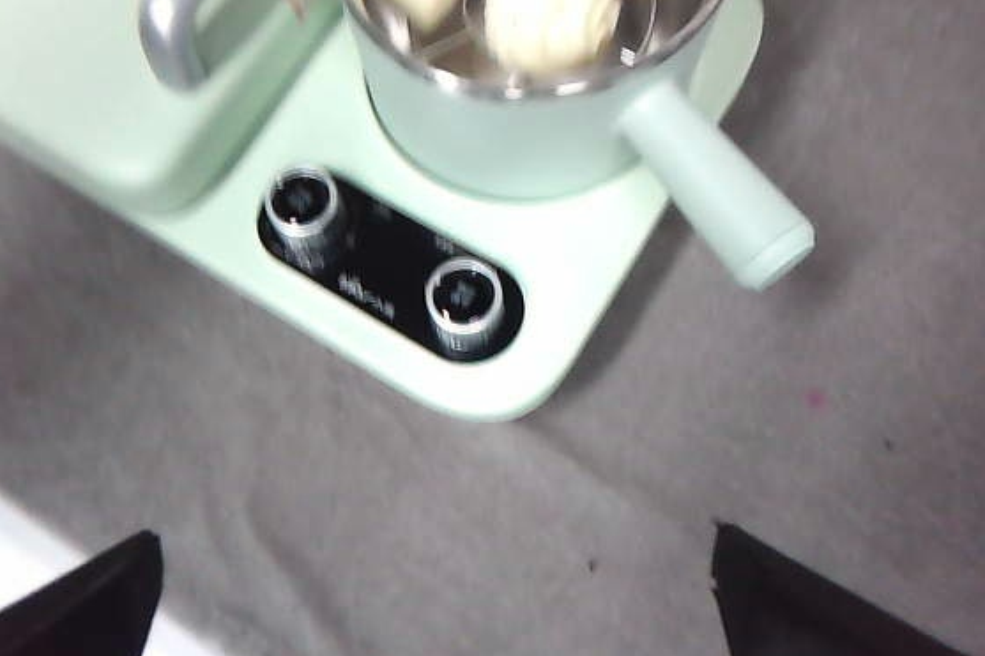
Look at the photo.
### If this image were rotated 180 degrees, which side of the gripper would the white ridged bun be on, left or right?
left

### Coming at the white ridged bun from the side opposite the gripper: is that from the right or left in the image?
right

